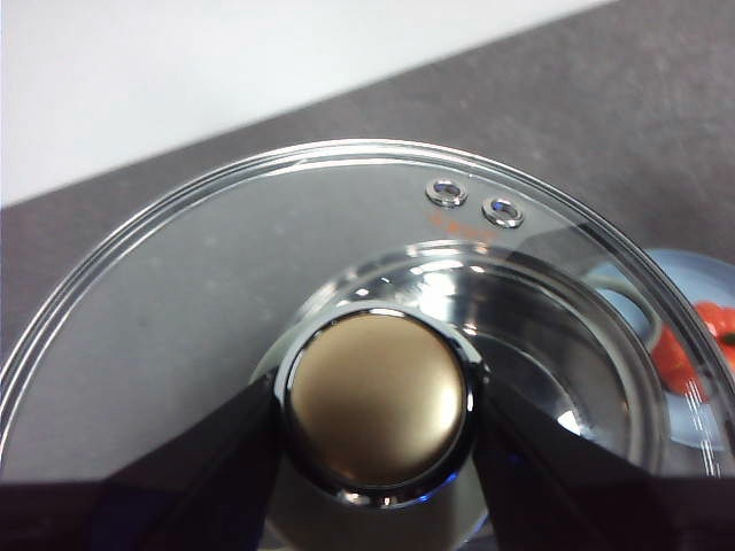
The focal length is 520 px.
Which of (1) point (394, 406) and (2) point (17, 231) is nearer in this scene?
(1) point (394, 406)

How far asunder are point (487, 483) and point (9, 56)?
698 mm

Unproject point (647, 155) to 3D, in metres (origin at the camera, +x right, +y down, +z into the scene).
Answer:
(0.337, -0.150, 0.652)

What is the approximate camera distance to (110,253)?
0.174 m

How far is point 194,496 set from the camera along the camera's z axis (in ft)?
0.256

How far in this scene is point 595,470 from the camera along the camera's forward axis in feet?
0.266

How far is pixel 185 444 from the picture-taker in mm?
91

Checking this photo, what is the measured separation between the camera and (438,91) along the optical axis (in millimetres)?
789

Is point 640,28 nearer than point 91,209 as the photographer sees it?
No

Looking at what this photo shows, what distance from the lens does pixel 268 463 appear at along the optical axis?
4.31 inches

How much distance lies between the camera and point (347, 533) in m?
0.110

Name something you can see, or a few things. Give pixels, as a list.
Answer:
- glass lid [230,286]

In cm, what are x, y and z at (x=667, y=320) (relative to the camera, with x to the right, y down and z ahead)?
(9.9, 1.5, 17.9)

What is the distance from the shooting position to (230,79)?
0.707 m

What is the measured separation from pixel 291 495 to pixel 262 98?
71.3cm

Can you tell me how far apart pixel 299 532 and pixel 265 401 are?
0.029 m

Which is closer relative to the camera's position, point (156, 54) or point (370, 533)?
point (370, 533)

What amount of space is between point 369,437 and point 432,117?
27.41 inches
